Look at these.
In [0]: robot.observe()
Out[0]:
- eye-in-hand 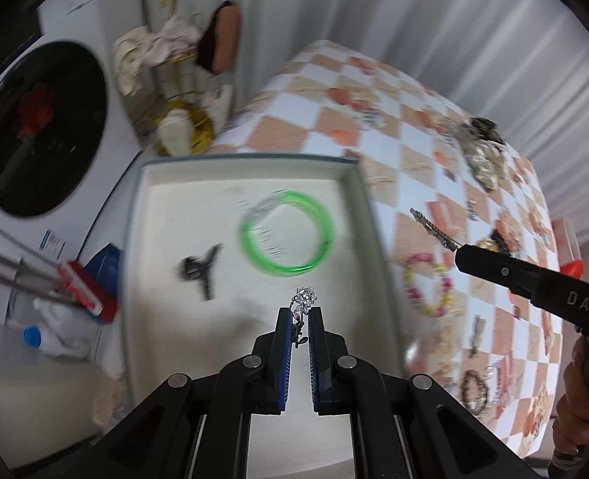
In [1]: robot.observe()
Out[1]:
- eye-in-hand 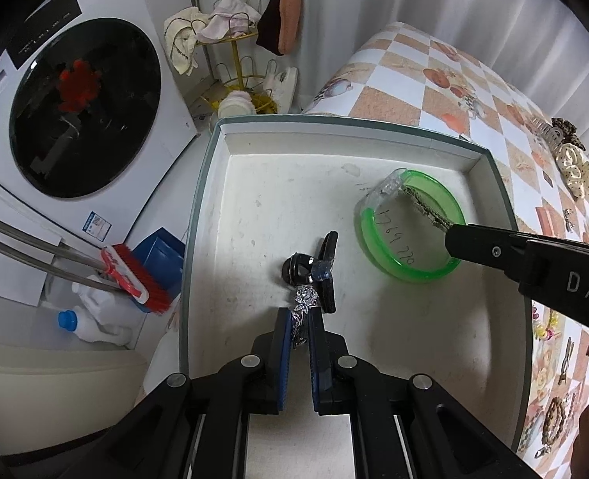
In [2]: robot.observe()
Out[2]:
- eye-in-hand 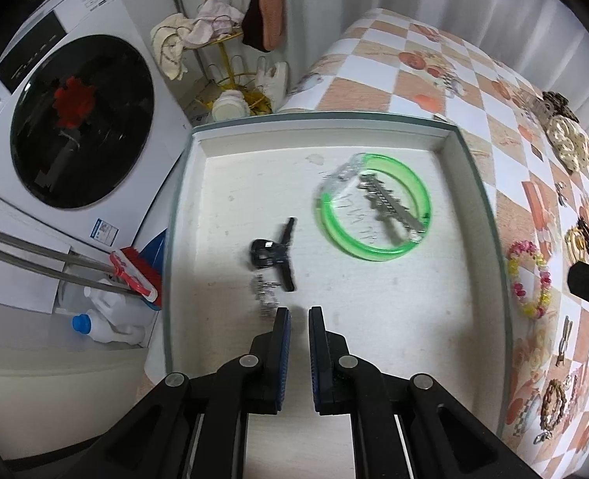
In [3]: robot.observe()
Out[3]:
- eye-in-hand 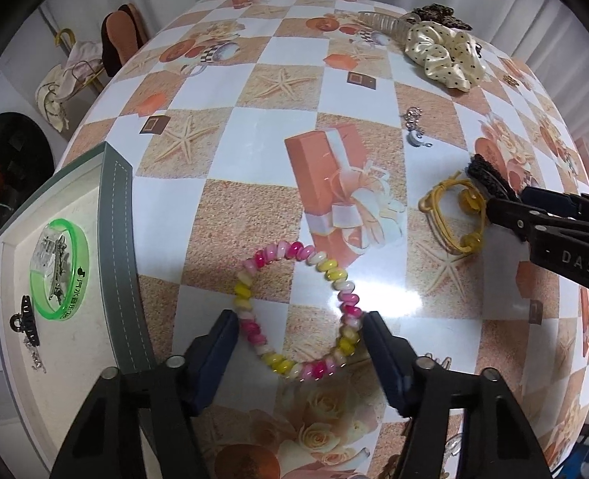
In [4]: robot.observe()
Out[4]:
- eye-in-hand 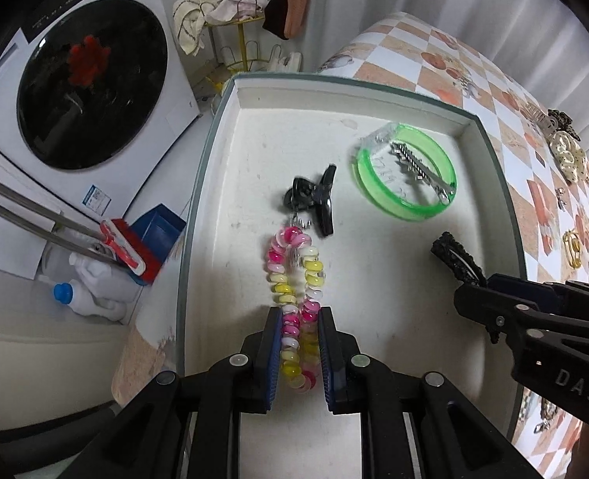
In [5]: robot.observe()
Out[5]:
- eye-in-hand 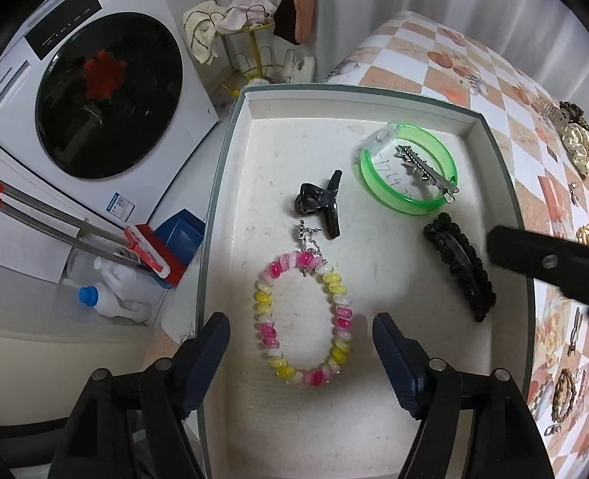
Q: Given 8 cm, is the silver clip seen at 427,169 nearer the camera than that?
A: No
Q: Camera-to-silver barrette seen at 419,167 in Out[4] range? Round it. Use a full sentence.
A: From the lens, the silver barrette seen at 419,167 in Out[4] is about 15 cm away.
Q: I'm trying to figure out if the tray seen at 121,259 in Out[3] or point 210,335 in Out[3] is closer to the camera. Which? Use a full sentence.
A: Between point 210,335 in Out[3] and the tray seen at 121,259 in Out[3], the nearer to the camera turns out to be point 210,335 in Out[3].
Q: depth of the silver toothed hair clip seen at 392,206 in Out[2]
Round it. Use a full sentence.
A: The camera is separated from the silver toothed hair clip seen at 392,206 in Out[2] by 15 cm.
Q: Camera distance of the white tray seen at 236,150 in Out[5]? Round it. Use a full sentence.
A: The white tray seen at 236,150 in Out[5] sits 16 cm from the camera.
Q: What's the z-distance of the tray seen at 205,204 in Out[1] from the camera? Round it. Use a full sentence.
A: The distance from the camera to the tray seen at 205,204 in Out[1] is 13 cm.
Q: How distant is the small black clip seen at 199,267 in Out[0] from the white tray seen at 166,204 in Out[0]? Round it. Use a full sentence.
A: Measured point to point, the white tray seen at 166,204 in Out[0] and the small black clip seen at 199,267 in Out[0] are 8 cm apart.
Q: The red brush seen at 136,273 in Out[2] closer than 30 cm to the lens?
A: No
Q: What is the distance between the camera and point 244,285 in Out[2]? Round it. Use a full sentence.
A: From the lens, point 244,285 in Out[2] is about 15 cm away.
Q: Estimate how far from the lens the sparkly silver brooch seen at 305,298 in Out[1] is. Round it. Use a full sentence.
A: The sparkly silver brooch seen at 305,298 in Out[1] lies at roughly 12 cm from the camera.
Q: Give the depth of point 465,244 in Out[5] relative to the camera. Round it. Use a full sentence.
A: The range from the camera to point 465,244 in Out[5] is 14 cm.
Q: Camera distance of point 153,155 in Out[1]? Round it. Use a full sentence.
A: Along the camera's viewing axis, point 153,155 in Out[1] is 70 cm out.
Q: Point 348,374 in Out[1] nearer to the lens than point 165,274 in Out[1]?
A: Yes
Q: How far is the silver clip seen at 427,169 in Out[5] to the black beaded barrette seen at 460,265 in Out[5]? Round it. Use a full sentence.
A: Between the silver clip seen at 427,169 in Out[5] and the black beaded barrette seen at 460,265 in Out[5], the distance is 7 cm.
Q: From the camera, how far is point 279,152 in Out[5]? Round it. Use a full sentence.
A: Point 279,152 in Out[5] is at a depth of 18 cm.
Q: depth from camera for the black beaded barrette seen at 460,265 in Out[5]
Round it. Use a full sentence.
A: The depth of the black beaded barrette seen at 460,265 in Out[5] is 13 cm.
